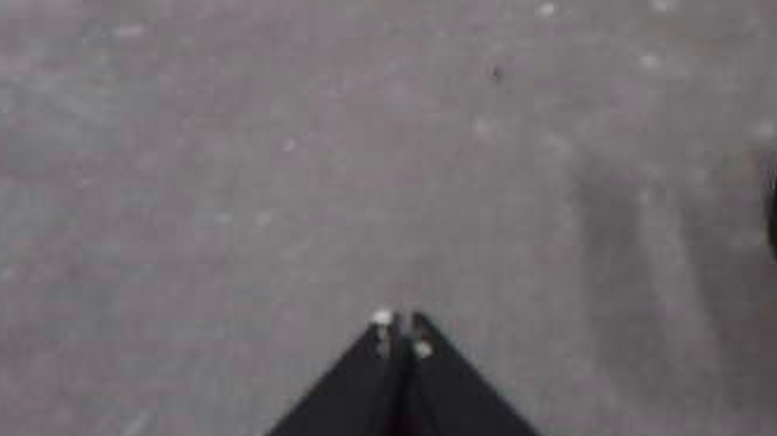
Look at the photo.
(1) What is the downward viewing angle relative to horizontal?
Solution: Roughly 35 deg
